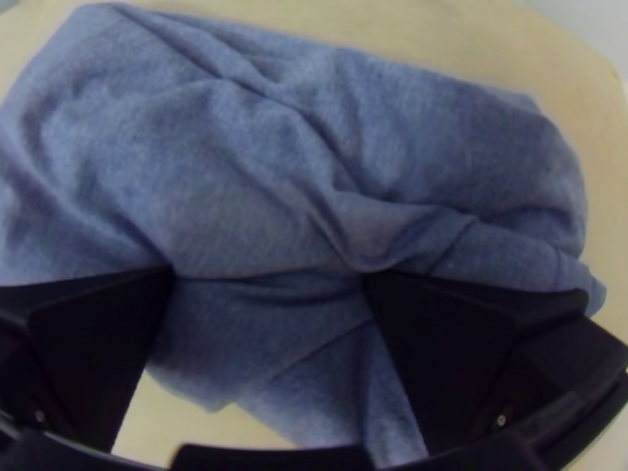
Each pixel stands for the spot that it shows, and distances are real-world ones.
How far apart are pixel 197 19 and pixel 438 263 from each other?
0.138m

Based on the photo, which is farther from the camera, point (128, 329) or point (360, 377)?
point (360, 377)

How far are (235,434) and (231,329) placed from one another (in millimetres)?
58

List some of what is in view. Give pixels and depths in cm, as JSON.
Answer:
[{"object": "creased cloth", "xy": [239, 174], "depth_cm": 9.0}]

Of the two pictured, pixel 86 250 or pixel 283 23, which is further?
pixel 283 23

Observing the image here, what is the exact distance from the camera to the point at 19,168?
78 mm

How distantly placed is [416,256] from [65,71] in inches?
6.16

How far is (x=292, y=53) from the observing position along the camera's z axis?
0.312ft

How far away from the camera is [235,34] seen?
3.68 inches

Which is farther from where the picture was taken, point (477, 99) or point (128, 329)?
point (477, 99)

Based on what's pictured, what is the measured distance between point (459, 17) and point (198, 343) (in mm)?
203

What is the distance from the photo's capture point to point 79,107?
82mm

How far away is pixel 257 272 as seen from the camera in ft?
0.308

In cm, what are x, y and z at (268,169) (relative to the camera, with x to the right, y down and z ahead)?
(-1.4, -2.0, 9.0)

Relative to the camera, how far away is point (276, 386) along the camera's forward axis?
0.314 ft

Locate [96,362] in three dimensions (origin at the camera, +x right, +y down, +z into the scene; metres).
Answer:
(-0.050, 0.033, 0.053)

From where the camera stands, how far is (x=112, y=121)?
0.271ft

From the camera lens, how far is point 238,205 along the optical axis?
0.291ft
